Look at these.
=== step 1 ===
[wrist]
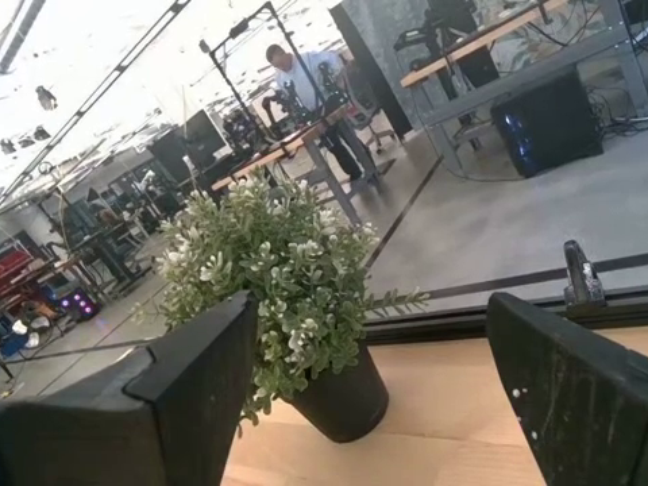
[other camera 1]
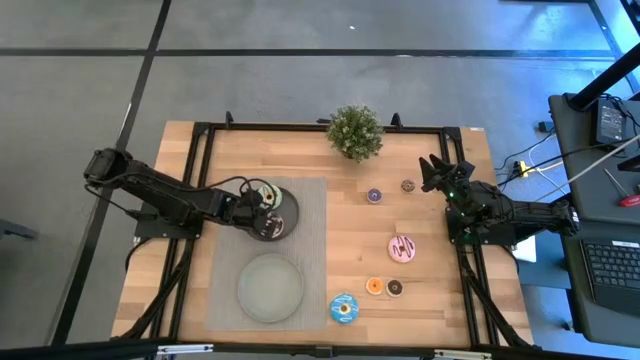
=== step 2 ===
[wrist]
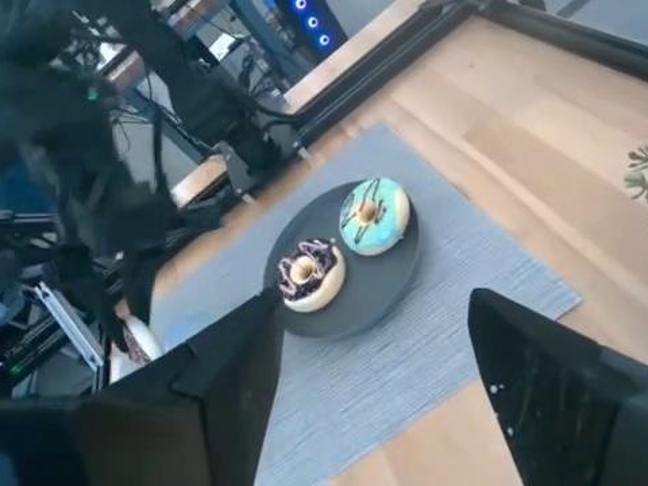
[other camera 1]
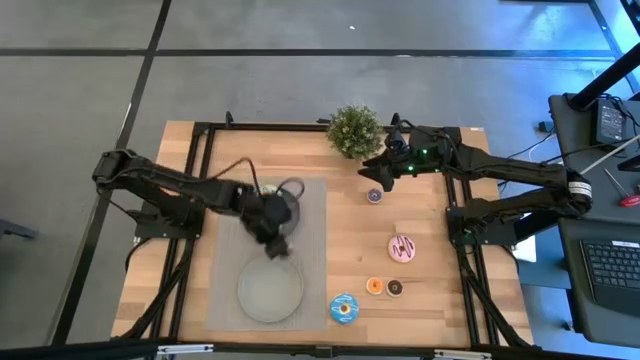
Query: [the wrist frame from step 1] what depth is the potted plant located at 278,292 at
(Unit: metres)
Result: 0.27
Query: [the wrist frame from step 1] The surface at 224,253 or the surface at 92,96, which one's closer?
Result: surface at 224,253
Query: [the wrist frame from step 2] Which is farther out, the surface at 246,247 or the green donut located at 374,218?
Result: surface at 246,247
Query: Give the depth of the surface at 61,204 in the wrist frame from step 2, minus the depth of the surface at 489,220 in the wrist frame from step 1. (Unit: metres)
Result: -1.77
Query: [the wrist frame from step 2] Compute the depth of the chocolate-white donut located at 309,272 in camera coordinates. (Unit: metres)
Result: 0.47
